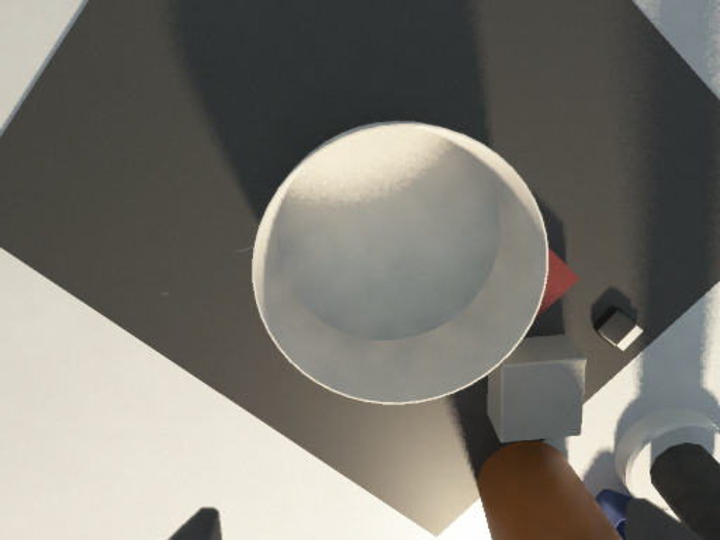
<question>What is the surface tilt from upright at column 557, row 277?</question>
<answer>90°</answer>
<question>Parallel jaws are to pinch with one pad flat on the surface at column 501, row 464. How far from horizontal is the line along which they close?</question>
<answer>3°</answer>
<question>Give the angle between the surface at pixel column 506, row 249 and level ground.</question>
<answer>83°</answer>
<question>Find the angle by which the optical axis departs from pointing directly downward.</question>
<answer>20°</answer>
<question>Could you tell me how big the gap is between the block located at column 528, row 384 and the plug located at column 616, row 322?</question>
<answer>0.02 m</answer>
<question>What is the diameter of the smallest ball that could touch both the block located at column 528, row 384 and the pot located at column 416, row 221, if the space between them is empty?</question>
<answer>0.03 m</answer>
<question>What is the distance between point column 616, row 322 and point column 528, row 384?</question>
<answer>0.09 m</answer>
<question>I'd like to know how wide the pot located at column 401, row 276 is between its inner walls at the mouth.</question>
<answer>0.17 m</answer>
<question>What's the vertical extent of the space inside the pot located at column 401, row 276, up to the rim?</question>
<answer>0.08 m</answer>
